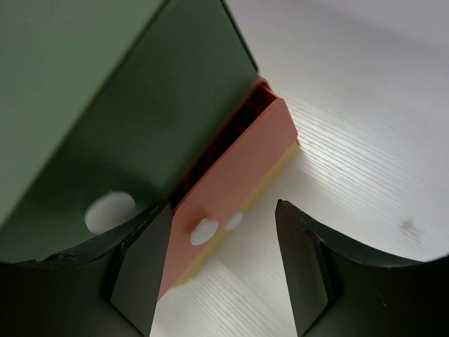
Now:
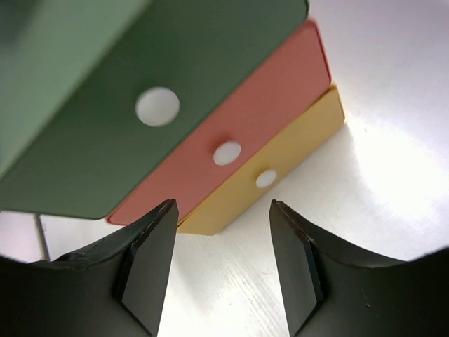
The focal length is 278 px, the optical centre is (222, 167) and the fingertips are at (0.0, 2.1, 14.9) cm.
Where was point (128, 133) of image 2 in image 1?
[72, 231]
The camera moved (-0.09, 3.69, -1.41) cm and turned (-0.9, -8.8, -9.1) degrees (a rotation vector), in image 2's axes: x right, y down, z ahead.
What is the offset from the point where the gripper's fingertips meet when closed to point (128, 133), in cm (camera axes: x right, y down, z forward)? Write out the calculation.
In image 1: (72, 231)
Lens distortion: small
Without the rotation = (72, 231) rotated by (0.9, 8.8, 9.1) degrees = (116, 203)
Shift in y = 203 − 133 = 70 px
Pixels from centre = 203 − 167 = 36 px
Depth = (focal length × move down − pixels from centre × move ahead) ÷ shift = (278 × 3.69 − 36 × (-1.41)) ÷ 70 = (1025.82 − (-50.76)) ÷ 70 = 1076.58 ÷ 70 = 15.4 cm
Right of the camera = (x − centre x) × depth ÷ focal length = (128 − 222) × 15.4 ÷ 278 = -5.2 cm
Down from the camera = (y − centre y) × depth ÷ focal length = (133 − 167) × 15.4 ÷ 278 = -1.9 cm
From the fingertips = (right, down, depth) − fingertips = (-5.2, -1.9, 15.4) − (0.0, 2.1, 14.9) = (-5.2, -4.0, 0.5) cm
Would closing now pinch that exact spot? no
